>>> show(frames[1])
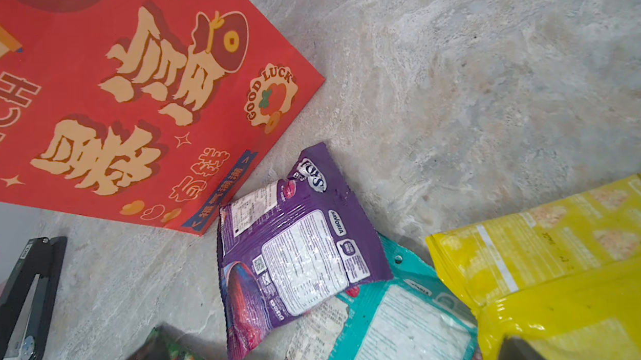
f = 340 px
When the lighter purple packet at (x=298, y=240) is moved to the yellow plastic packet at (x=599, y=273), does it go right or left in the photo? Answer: Right
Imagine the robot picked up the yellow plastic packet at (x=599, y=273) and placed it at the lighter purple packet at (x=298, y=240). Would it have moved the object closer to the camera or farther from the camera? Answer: Farther
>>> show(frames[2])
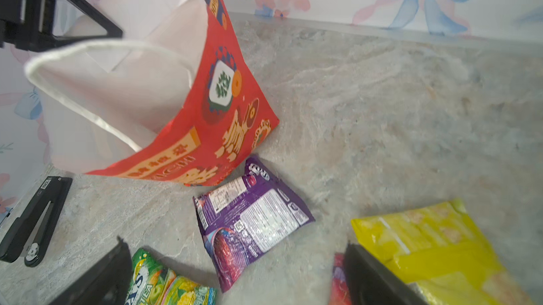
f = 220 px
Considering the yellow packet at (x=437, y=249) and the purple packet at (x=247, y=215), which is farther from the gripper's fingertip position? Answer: The yellow packet
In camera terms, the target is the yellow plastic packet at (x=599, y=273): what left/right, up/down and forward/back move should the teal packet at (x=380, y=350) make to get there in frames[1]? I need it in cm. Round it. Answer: Right by 10 cm, up by 6 cm and back by 5 cm
